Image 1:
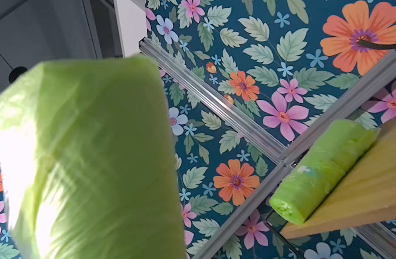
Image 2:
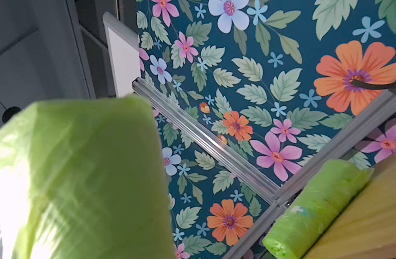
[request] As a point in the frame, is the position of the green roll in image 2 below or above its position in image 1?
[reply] Below.
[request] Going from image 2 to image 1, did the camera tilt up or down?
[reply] Down.
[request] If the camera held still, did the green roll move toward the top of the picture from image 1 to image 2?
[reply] No.
